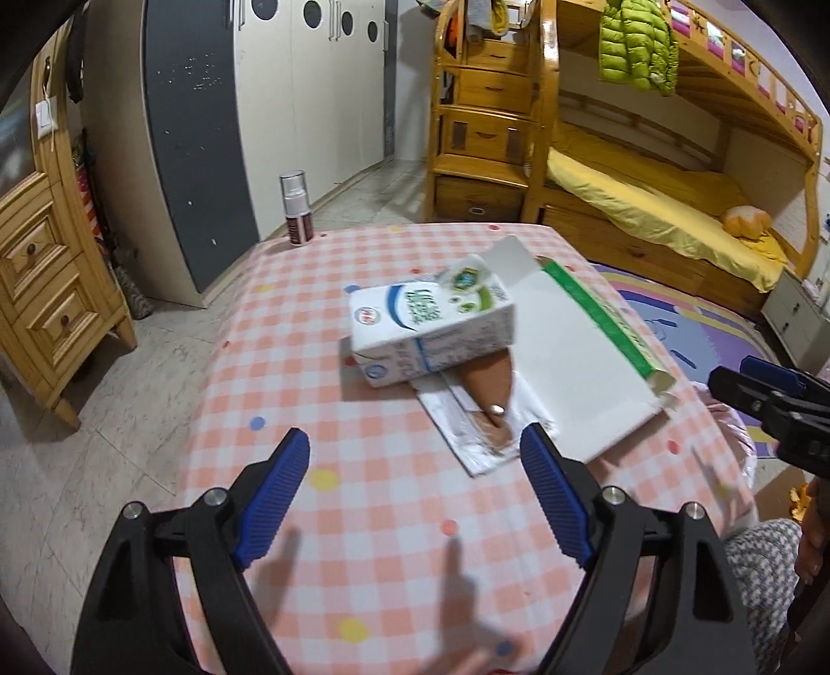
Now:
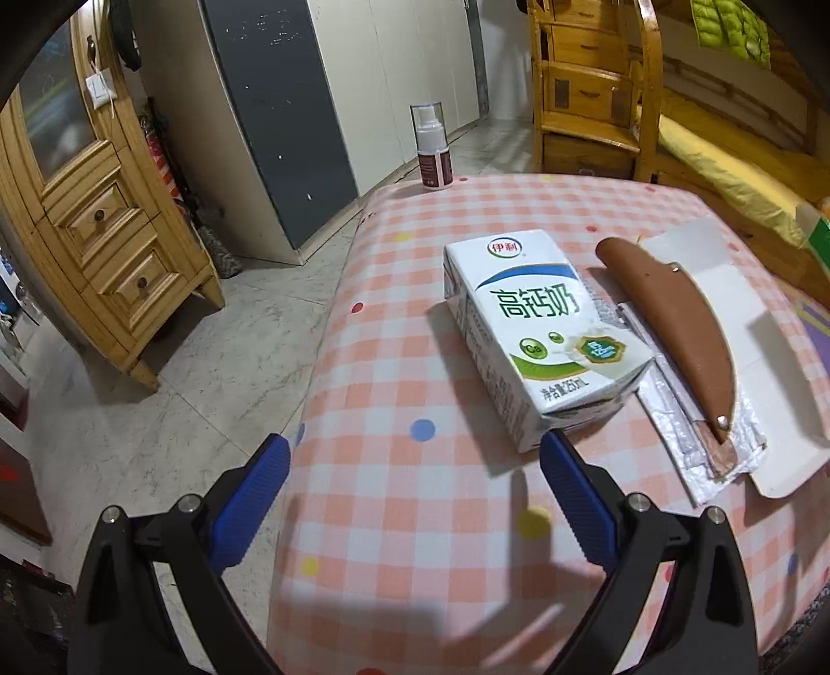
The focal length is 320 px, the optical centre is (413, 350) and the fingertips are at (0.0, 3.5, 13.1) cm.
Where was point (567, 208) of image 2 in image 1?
[401, 255]
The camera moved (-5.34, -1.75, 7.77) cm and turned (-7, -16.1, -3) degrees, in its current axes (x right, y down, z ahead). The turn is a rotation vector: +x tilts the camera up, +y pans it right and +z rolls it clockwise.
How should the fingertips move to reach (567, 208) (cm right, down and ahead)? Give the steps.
Match in image 1: (401, 255)
Lens distortion: too large to triangulate
Depth: about 25.1 cm
Right of the camera: about 14.3 cm
Down from the camera: about -13.1 cm
Offset = (right, down, depth) - fingertips = (14.3, -13.1, 25.1) - (0.0, 3.5, 13.1) = (14.3, -16.6, 12.0) cm
Between the fingers? no
